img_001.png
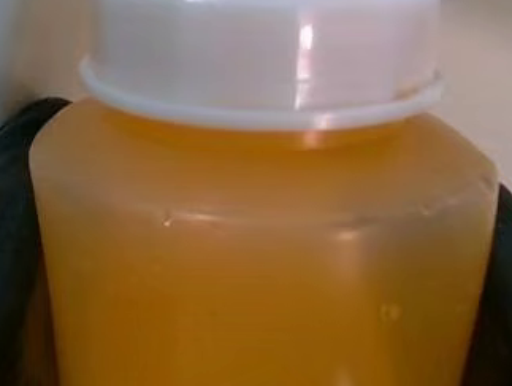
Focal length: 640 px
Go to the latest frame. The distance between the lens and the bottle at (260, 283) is 5.7 centimetres.
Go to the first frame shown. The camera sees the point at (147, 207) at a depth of 5.5 centimetres.
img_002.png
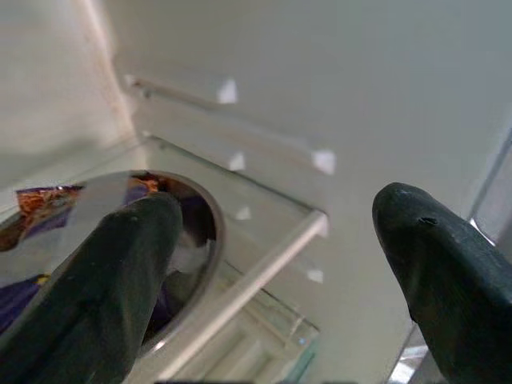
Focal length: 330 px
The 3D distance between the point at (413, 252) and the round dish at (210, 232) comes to 14.4 centimetres.
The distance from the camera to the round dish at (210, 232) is 20.4 centimetres.
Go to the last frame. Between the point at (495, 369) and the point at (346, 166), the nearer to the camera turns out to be the point at (495, 369).
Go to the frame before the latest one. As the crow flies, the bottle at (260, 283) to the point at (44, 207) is 2.2 centimetres.
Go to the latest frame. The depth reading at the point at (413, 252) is 7.7 centimetres.
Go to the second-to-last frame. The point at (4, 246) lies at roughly 5.9 centimetres from the camera.
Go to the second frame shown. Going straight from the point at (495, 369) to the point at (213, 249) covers 15.4 centimetres.
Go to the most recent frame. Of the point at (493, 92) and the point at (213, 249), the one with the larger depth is the point at (213, 249).
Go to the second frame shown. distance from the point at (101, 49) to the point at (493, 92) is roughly 33.6 centimetres
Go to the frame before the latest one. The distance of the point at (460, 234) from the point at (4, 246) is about 4.3 centimetres.
